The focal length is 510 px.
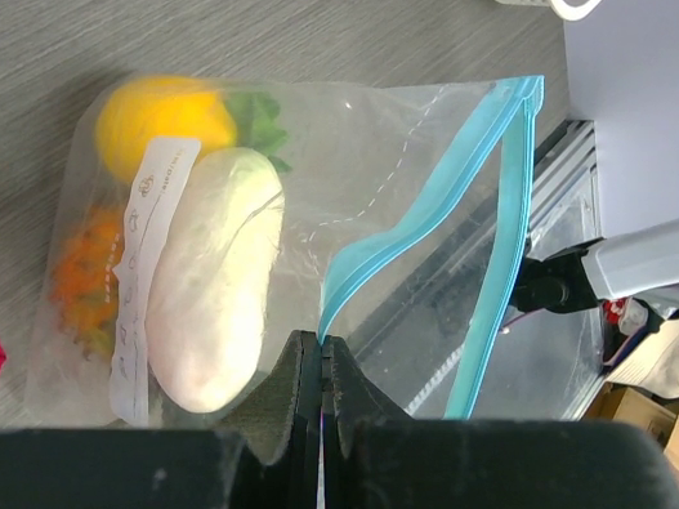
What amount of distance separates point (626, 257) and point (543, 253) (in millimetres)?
258

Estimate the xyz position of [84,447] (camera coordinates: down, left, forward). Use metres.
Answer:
(0.013, 0.017, 0.032)

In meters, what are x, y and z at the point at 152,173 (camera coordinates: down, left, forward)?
(-0.037, 0.086, 0.233)

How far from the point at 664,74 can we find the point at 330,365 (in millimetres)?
735

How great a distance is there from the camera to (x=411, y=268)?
0.554 meters

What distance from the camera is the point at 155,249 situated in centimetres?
22.3

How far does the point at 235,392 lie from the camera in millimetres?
230

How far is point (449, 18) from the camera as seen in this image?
50.6 cm

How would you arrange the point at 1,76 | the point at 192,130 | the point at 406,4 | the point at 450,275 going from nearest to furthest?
the point at 192,130 < the point at 1,76 < the point at 406,4 < the point at 450,275

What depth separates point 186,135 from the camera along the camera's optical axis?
246 mm

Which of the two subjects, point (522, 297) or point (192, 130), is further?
point (522, 297)

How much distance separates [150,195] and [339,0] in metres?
0.271

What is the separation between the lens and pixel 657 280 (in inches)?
18.66

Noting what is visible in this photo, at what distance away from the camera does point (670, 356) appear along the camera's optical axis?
0.949 m

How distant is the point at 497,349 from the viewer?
716 mm

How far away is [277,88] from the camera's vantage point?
390mm

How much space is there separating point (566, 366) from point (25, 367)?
856 mm

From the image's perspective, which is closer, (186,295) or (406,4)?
(186,295)

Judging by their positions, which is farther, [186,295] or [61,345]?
[61,345]

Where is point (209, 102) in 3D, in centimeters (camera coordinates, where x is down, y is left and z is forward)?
(-7.7, 6.6, 25.7)

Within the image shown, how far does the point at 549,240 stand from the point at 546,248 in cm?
1.2

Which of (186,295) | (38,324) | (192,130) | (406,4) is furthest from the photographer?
(406,4)

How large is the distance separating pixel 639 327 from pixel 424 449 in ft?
3.563
